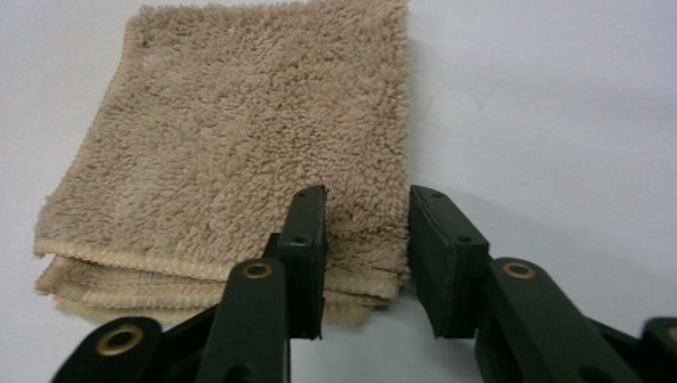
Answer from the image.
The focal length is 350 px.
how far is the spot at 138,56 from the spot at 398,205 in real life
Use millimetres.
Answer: 149 millimetres
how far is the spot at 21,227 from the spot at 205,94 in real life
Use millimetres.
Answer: 100 millimetres
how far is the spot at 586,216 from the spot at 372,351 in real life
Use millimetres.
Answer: 79 millimetres
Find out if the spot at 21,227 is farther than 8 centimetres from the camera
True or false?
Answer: true
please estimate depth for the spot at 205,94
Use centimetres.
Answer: 14.6 centimetres
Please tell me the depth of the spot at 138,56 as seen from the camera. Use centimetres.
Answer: 16.5 centimetres
